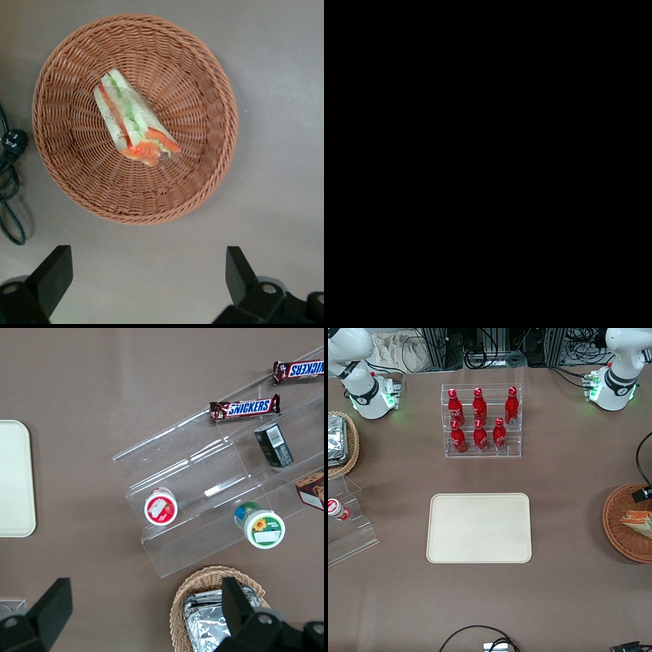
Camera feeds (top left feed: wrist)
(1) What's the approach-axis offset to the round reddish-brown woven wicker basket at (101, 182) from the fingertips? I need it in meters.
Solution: The round reddish-brown woven wicker basket at (101, 182) is 0.275 meters ahead.
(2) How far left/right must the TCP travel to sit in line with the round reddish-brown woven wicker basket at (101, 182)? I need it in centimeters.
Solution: 10.2 centimeters to the left, roughly.
